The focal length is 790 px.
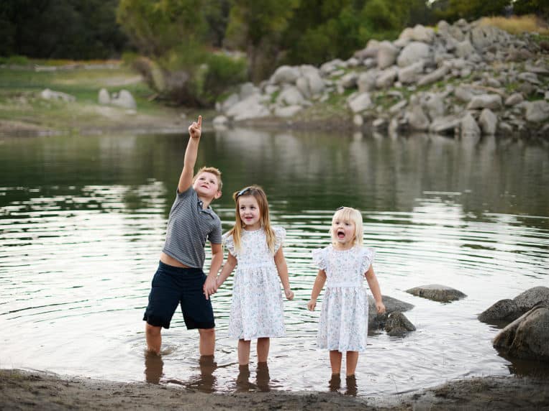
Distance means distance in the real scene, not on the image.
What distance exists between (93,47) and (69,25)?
9.24 ft

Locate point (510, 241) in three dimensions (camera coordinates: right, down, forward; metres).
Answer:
(3.87, 0.58, 12.98)

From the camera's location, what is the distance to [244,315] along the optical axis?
702 centimetres

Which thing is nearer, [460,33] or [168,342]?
[168,342]

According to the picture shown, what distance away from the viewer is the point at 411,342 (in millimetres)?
8007

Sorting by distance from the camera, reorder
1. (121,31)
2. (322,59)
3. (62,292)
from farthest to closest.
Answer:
(121,31) > (322,59) > (62,292)

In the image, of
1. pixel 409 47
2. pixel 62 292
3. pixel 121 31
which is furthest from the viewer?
pixel 121 31

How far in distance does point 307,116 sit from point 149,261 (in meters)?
38.7

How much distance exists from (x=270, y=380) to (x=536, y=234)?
26.3 ft

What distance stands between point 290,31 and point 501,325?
177 feet

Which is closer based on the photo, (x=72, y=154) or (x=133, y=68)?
(x=72, y=154)

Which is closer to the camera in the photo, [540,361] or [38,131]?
[540,361]

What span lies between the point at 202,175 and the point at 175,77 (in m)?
46.4

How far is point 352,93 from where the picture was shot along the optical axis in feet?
164

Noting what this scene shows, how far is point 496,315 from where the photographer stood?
8.87m

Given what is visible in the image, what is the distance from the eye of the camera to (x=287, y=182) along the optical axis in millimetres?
21140

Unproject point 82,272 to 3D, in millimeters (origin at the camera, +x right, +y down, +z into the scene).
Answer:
(-2640, 924, 10884)

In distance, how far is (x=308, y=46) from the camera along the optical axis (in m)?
58.8

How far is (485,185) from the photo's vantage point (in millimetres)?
20154

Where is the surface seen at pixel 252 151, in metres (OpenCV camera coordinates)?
(-0.86, -2.07, 30.53)

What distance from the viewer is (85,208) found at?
1664cm

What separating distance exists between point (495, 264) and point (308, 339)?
4337 mm

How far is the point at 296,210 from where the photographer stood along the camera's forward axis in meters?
16.0
